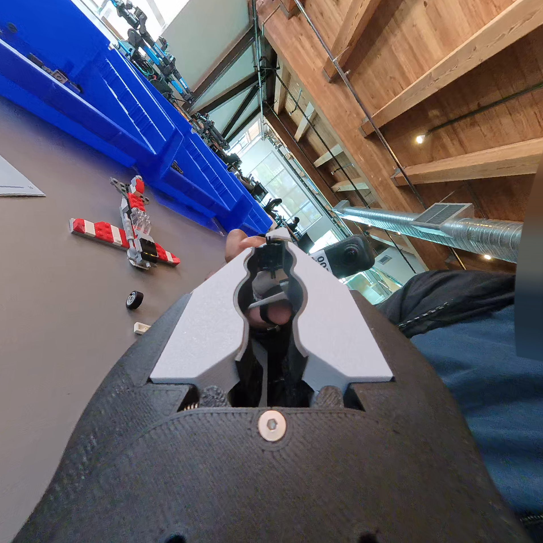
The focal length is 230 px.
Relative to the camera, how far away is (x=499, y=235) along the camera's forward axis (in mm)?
2441

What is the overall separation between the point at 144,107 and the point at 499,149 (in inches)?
154.59

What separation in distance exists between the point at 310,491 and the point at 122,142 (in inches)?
16.69

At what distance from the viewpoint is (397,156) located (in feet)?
14.676

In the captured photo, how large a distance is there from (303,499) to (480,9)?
3.670 meters

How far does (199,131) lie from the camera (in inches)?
145.18

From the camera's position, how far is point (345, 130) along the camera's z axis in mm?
4473

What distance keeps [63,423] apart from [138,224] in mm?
184

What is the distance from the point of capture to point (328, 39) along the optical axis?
12.653 feet

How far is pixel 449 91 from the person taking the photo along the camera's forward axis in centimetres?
284.4

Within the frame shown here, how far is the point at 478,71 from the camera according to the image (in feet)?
8.011

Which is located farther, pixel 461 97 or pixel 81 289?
pixel 461 97

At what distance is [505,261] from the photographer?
3665mm

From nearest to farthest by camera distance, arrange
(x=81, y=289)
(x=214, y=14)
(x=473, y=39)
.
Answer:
1. (x=81, y=289)
2. (x=473, y=39)
3. (x=214, y=14)

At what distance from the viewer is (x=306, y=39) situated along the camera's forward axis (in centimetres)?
408.1

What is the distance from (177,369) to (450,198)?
515.9 centimetres

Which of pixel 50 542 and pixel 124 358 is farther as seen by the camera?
pixel 124 358

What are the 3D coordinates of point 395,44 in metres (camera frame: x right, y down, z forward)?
(1.606, -2.946, 2.983)

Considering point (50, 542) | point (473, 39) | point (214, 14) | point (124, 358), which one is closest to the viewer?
point (50, 542)

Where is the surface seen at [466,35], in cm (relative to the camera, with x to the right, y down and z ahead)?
(193.8, -235.3, 229.9)

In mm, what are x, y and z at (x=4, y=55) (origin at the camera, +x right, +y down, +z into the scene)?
(-245, -198, 210)

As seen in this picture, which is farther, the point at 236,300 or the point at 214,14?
the point at 214,14

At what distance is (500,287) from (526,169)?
3.316 m
